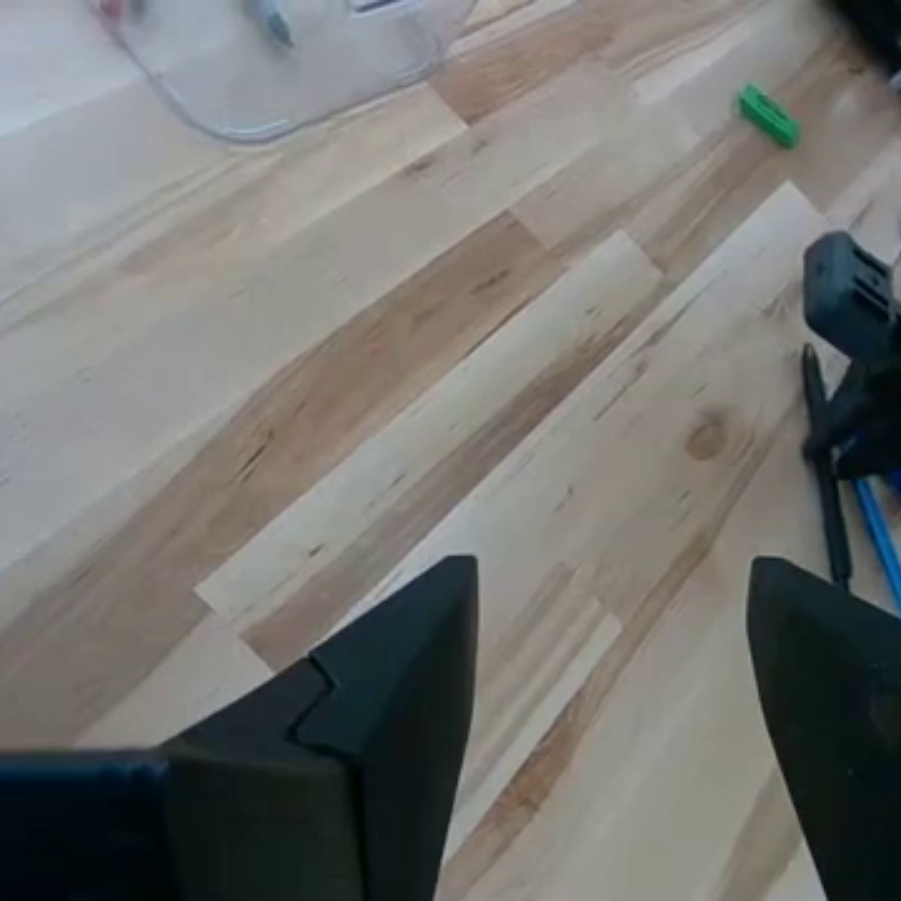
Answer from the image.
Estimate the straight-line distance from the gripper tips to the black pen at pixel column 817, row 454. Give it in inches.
approximately 13.7 in

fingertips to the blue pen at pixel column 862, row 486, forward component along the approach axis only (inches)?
approximately 12.3 in

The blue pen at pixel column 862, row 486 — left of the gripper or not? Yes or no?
no

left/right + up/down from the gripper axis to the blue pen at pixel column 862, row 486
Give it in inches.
6.2 in right; 4.3 in down

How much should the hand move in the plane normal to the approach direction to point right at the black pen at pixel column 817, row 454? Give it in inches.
5.1 in right; 3.5 in down

